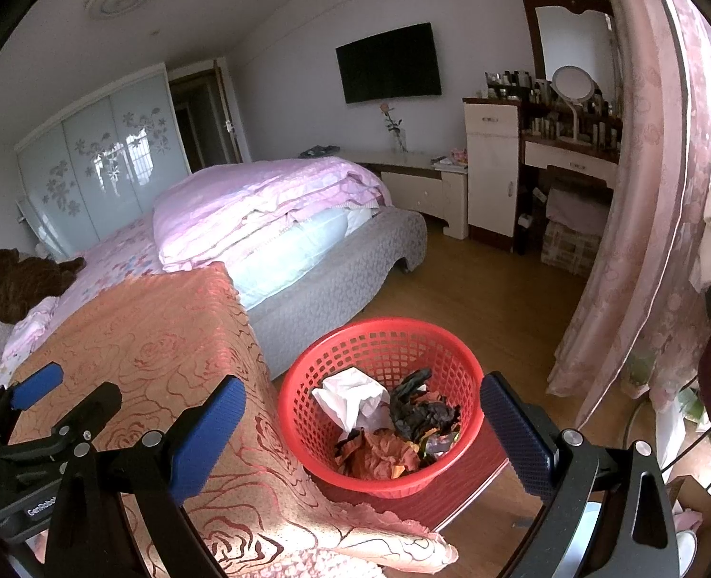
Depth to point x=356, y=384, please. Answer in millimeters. 331mm
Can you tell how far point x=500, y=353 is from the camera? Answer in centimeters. 90.9cm
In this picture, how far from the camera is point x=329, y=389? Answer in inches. 12.7in
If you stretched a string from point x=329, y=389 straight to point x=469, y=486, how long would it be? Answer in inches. 9.5in
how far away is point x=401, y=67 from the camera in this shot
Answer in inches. 61.2in
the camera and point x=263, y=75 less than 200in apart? Yes
